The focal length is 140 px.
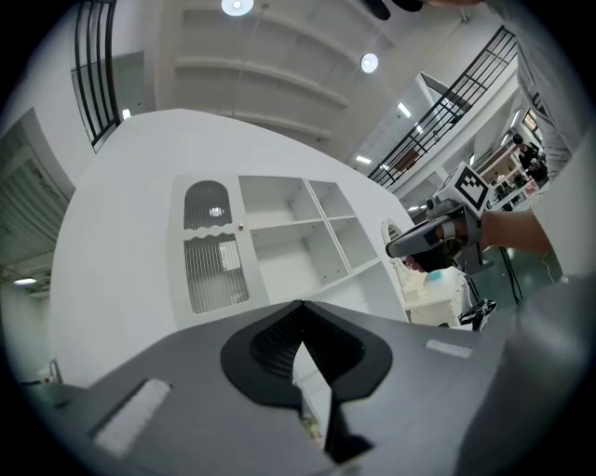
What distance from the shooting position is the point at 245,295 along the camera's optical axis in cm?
41.7

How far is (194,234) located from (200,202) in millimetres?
151

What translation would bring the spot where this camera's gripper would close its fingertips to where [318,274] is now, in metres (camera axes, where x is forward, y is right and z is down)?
(0.714, 0.113, 0.181)

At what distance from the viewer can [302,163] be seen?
4.335 feet

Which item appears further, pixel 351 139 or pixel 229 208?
pixel 351 139

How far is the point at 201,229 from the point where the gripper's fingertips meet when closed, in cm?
49.4

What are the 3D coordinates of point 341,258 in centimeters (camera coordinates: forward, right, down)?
(65.7, 20.5, 11.1)

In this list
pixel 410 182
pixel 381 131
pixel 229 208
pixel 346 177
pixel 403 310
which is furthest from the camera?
pixel 381 131

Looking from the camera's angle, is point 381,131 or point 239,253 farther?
point 381,131

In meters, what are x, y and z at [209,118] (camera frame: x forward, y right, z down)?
(1.169, -1.018, -1.354)

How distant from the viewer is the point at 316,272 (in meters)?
0.826

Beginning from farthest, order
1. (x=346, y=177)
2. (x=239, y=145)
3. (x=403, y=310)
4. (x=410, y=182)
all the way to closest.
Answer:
1. (x=410, y=182)
2. (x=346, y=177)
3. (x=239, y=145)
4. (x=403, y=310)

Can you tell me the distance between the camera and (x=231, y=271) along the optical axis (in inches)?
17.06

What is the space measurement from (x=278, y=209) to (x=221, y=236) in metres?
0.522

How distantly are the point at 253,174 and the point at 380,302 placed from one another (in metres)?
1.082

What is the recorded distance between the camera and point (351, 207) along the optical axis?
0.880 meters

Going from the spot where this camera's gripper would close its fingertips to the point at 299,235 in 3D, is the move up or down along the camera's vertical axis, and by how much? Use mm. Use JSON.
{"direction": "up", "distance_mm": 55}

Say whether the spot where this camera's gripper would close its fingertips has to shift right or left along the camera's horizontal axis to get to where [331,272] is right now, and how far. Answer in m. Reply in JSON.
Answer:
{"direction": "right", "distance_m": 0.166}

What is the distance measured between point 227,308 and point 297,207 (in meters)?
0.717

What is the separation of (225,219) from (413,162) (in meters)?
4.618

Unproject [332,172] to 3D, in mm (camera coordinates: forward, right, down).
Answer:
(1484, 385, -719)

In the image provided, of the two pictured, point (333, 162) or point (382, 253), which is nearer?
point (382, 253)

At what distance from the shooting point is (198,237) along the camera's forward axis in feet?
1.413

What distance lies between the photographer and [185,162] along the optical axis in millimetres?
788

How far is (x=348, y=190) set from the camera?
143.4 centimetres

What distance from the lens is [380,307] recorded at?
2.585 feet

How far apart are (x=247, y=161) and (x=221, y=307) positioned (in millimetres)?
1066
